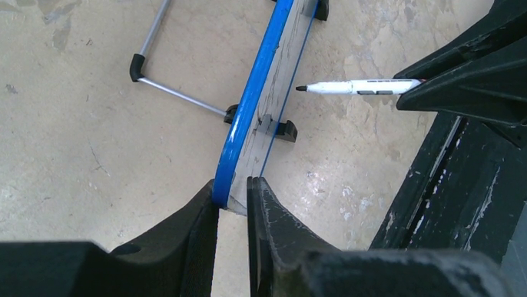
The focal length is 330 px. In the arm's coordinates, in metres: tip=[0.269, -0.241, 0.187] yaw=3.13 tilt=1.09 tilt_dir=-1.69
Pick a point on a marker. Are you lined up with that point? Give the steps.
Marker: at (387, 87)
Where the gripper would land, going straight down: (237, 183)
Gap right in the image ≈ 0.100 m
Gap up in the image ≈ 0.065 m
Image right, in the arm's axes = (cos(yaw), sin(yaw)) = (cos(3.13), sin(3.13)) = (-1.000, 0.012)
Image up, in the arm's axes = (-sin(yaw), cos(yaw)) = (-0.012, -1.000)
Move = gap right · image right + gap up · image up = 0.100 · (-1.000, 0.012) + 0.065 · (-0.012, -1.000) = (-0.101, -0.064) m
Goal = tip + move = (0.269, -0.241) + (-0.101, -0.064) = (0.168, -0.305) m
Distance to move = √((-0.101)² + (-0.064)²) = 0.120 m
Lined up (within 0.02 m)? 0.120 ≥ 0.02, so no
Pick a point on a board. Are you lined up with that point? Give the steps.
Board: at (256, 98)
Where the gripper would land, going straight down: (237, 183)
Gap right in the image ≈ -0.001 m
Gap up in the image ≈ 0.025 m
Image right, in the arm's axes = (cos(yaw), sin(yaw)) = (cos(3.13), sin(3.13)) = (-1.000, 0.012)
Image up, in the arm's axes = (-sin(yaw), cos(yaw)) = (-0.012, -1.000)
Move = gap right · image right + gap up · image up = -0.001 · (-1.000, 0.012) + 0.025 · (-0.012, -1.000) = (0.001, -0.025) m
Goal = tip + move = (0.269, -0.241) + (0.001, -0.025) = (0.270, -0.266) m
Distance to move = √(0.001² + (-0.025)²) = 0.025 m
Lined up (within 0.02 m)? 0.025 ≥ 0.02, so no
